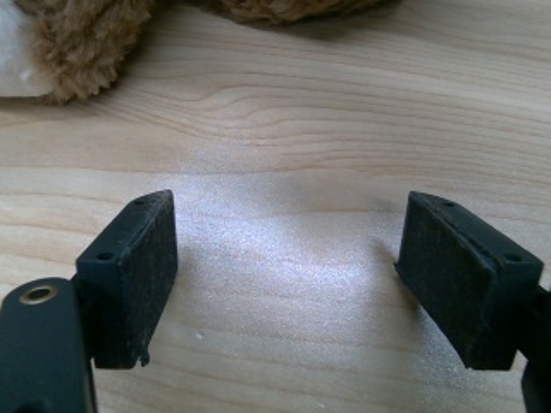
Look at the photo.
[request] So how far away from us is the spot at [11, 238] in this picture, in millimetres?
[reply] 107
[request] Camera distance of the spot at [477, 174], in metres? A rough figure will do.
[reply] 0.13
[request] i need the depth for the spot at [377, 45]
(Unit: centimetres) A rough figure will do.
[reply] 15
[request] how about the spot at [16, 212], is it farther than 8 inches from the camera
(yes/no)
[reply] No.
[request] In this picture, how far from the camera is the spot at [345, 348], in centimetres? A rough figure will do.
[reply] 10
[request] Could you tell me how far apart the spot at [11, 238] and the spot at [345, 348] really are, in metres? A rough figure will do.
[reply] 0.10
